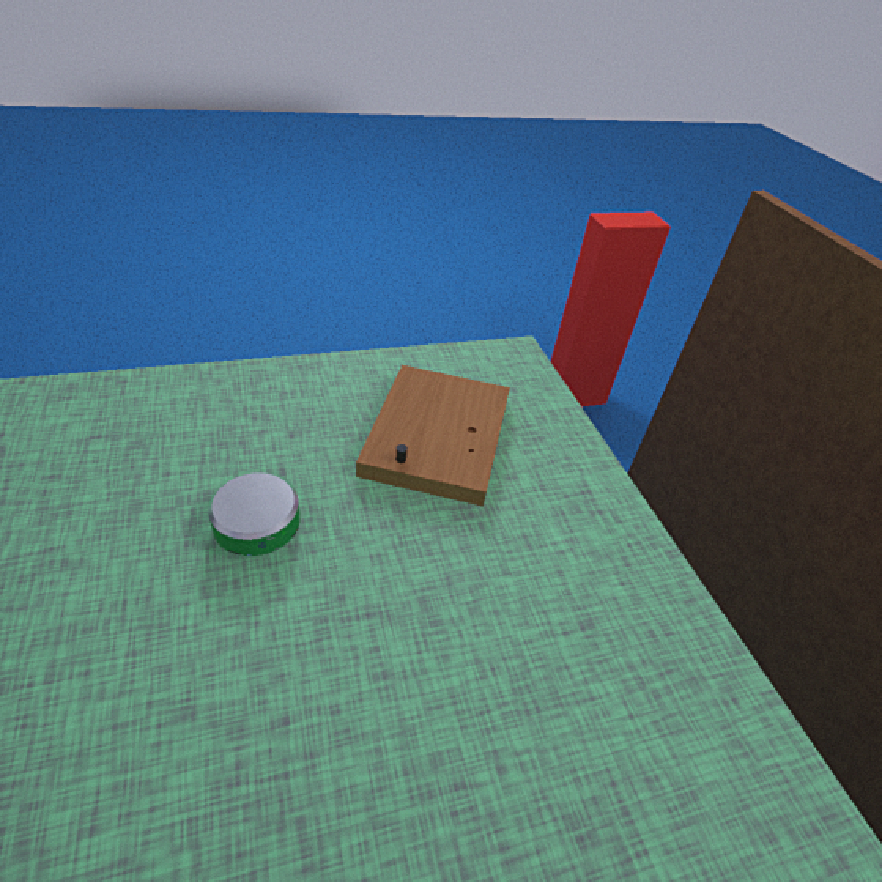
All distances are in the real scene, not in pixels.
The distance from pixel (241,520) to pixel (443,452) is 0.229 m.
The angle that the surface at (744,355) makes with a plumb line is 0 deg.
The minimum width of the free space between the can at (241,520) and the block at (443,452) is 0.076 m.
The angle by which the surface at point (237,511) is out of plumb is 90 deg.
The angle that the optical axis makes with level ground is 43 deg.
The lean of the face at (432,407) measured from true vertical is 90 deg.
